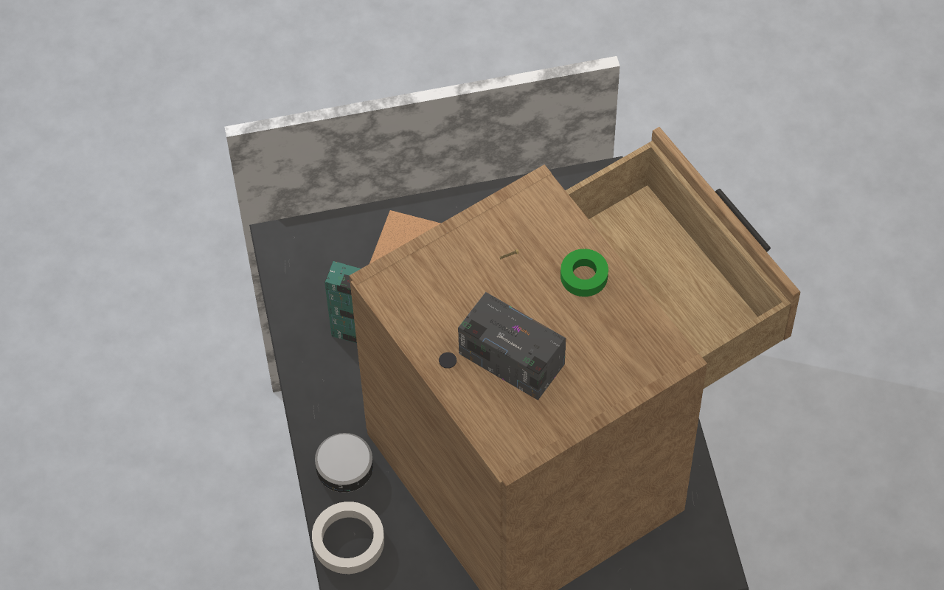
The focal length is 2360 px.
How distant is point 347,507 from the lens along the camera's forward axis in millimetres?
3456

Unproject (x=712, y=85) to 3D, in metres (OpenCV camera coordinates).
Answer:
(0.482, -0.419, 4.731)

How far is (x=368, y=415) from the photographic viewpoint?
3.473 metres

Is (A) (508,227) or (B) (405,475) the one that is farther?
(B) (405,475)

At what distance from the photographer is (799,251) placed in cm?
453.5

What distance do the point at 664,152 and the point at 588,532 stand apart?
54.1 cm

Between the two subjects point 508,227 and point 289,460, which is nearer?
point 508,227

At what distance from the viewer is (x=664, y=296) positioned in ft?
10.820

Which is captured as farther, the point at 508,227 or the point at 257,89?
the point at 257,89

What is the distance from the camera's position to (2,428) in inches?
171.84

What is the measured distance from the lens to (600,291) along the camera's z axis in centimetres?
313.9

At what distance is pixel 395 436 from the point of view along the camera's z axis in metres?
3.385

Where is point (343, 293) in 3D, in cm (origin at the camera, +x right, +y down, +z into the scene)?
(-19.0, -0.3, 349.6)

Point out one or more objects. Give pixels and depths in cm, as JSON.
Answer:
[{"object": "can", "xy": [344, 462], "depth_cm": 348.1}]

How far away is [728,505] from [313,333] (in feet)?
3.295

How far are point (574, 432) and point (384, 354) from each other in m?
0.311

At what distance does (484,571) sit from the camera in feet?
10.925

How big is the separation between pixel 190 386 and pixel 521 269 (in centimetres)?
139.4
